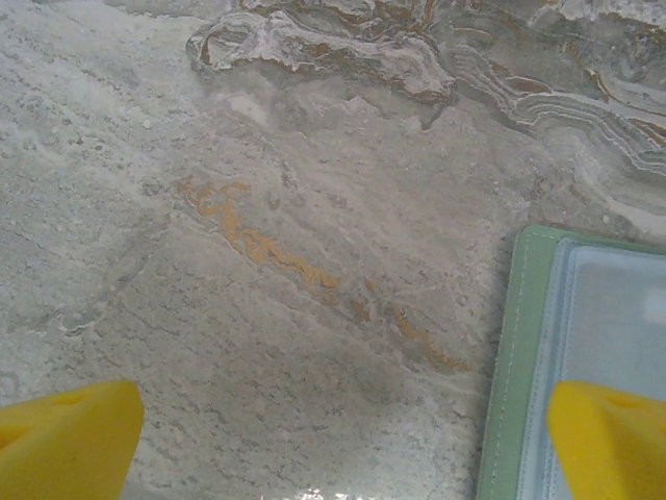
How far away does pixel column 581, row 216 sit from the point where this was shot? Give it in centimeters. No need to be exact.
15 centimeters
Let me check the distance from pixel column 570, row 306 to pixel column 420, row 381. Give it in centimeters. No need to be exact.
6 centimeters
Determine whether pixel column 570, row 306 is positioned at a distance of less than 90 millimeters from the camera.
no
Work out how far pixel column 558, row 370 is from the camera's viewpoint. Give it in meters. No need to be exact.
0.14 meters
